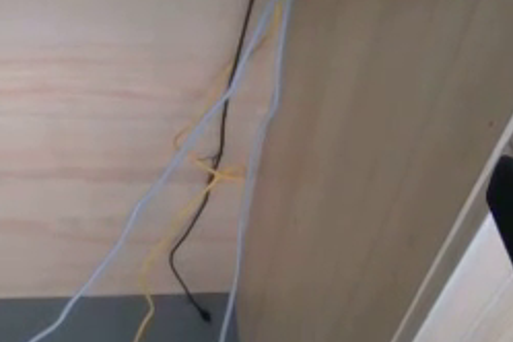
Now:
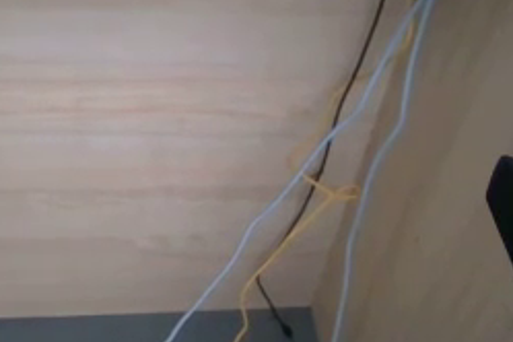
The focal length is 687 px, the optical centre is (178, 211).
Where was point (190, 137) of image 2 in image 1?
[83, 118]
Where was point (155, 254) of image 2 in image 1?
[66, 236]
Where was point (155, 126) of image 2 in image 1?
[46, 107]
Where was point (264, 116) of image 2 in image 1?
[154, 97]
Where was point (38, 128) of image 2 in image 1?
out of view
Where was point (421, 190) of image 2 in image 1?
[294, 170]
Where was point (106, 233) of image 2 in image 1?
[14, 215]
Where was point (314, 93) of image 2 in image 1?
[200, 75]
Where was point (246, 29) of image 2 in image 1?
[122, 9]
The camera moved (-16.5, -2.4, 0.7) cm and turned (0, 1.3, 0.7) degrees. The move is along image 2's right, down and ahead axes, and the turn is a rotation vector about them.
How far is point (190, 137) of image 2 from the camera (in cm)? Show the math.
Match in image 1: (83, 118)
Lens distortion: small
Corrected for the turn = (83, 118) rotated by (0, -1.3, -0.7) degrees = (66, 119)
Shift in x = 66 - 190 = -124 px
Pixels from centre = 66 - 178 = -112 px
Depth = (focal length * move right - pixels from centre * move ahead) / shift = (687 * (-16.5) - (-112) * 0.7) / (-124) = (-11335.5 - (-78.4)) / (-124) = -11257.1 / (-124) = 90.8 cm
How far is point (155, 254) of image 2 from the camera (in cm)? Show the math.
Match in image 1: (66, 236)
Lens distortion: small
Corrected for the turn = (66, 236) rotated by (0, -1.3, -0.7) degrees = (50, 238)
Shift in x = 50 - 155 = -105 px
Pixels from centre = 50 - 178 = -128 px
Depth = (focal length * move right - pixels from centre * move ahead) / shift = (687 * (-16.5) - (-128) * 0.7) / (-105) = (-11335.5 - (-89.6)) / (-105) = -11245.9 / (-105) = 107.1 cm
